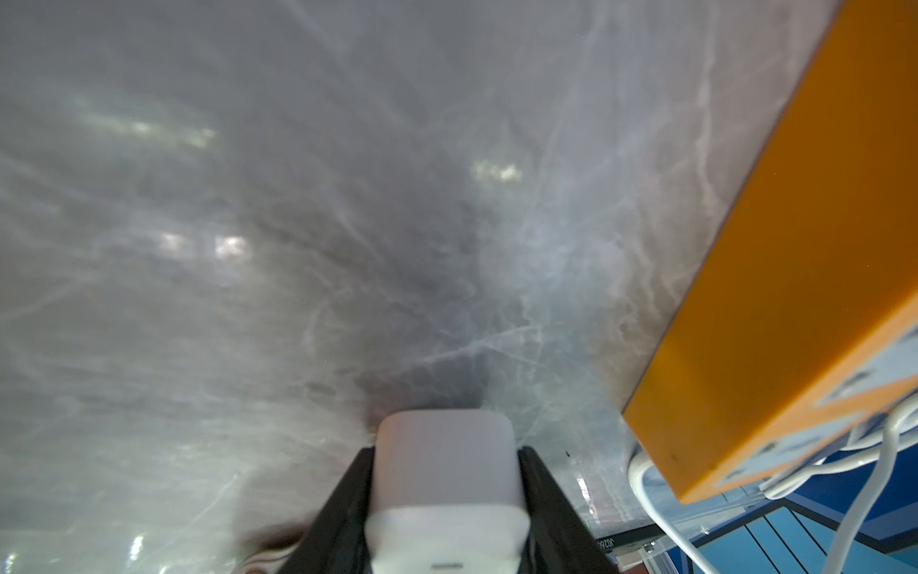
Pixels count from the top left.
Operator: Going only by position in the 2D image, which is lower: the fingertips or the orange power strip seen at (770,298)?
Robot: the fingertips
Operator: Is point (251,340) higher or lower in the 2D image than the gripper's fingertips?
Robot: higher
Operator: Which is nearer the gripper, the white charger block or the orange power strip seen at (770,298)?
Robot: the white charger block
